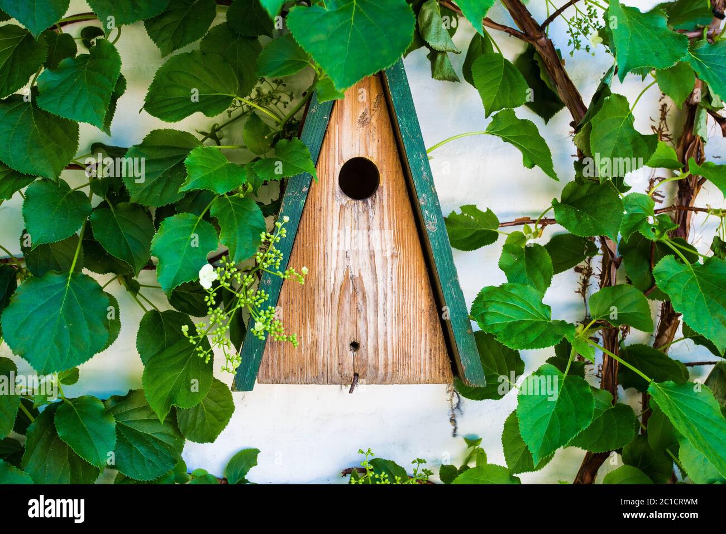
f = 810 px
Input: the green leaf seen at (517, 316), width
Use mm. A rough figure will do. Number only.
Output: 52
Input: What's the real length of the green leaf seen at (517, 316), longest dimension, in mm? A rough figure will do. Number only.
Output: 79
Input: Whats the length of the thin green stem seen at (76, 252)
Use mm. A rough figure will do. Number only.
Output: 60
